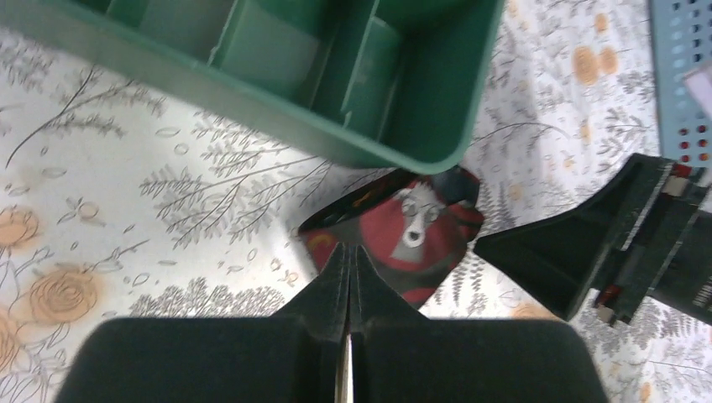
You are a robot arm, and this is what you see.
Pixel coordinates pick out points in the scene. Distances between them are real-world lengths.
How much is the distance from the spot at (86,285) to the spot at (600,212)?
=> 10.9 inches
Camera-to-spot at (86,285) range?
=> 7.2 inches
Camera-to-spot at (170,226) range?
=> 7.8 inches
Where along the depth axis is the spot at (370,235), counting from the camera?
=> 7.4 inches
What's the camera depth reading for the spot at (448,160)?
=> 7.0 inches
Give the depth of the spot at (600,212) relative to the camera.
=> 7.8 inches
What is the Euclidean distance between the spot at (170,226) and the spot at (448,160)?
=> 6.1 inches
Depth estimate for the spot at (392,219), please.
=> 7.5 inches
